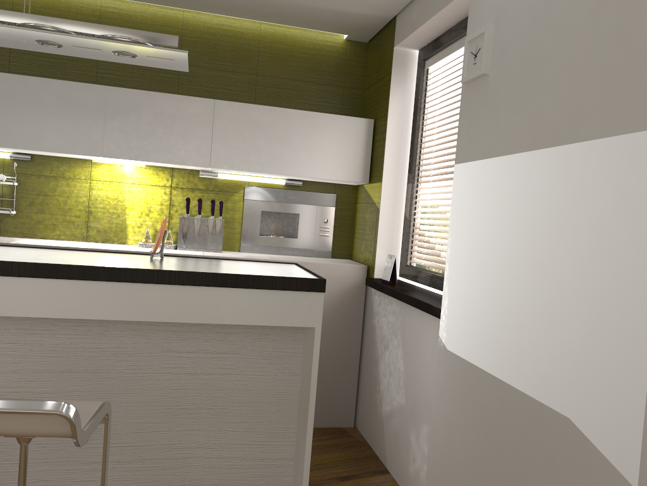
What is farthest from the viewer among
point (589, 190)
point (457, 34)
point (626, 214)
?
point (457, 34)

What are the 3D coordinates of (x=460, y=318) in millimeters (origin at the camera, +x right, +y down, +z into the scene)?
(538, 295, 2193)

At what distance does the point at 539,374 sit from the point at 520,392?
117 millimetres

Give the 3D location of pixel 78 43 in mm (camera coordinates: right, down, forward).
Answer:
(-971, -791, 2222)

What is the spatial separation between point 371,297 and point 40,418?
7.93 feet

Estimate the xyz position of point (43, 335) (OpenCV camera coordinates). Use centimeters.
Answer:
(-110, 36, 221)

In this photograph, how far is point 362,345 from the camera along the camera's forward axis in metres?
3.75

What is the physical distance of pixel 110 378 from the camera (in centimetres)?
227

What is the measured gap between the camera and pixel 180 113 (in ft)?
11.5

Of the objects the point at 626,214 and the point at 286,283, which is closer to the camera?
the point at 626,214

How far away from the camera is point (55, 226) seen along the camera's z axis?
12.1ft

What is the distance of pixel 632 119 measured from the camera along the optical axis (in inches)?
54.9

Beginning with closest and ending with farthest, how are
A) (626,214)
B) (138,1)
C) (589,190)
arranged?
(626,214)
(589,190)
(138,1)

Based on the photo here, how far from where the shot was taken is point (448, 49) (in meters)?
3.15

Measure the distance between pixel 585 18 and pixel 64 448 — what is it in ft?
7.87

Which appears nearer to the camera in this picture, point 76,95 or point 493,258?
point 493,258

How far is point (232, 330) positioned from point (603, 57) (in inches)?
65.8

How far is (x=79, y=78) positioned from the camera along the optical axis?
366cm

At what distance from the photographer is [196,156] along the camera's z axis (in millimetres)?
3530

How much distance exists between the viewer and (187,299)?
212 cm

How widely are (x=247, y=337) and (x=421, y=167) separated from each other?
5.60ft

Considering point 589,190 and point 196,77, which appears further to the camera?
point 196,77

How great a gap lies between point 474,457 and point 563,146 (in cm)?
113
